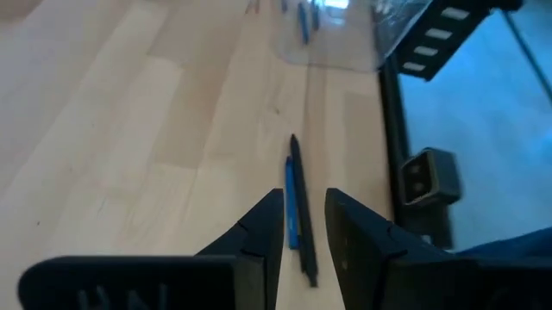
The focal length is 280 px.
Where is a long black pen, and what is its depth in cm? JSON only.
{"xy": [309, 263], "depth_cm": 22.8}
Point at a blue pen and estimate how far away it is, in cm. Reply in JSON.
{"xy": [290, 183], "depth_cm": 26.4}
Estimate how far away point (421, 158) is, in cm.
25.1
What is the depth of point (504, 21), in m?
2.083
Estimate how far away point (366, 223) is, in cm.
7.6
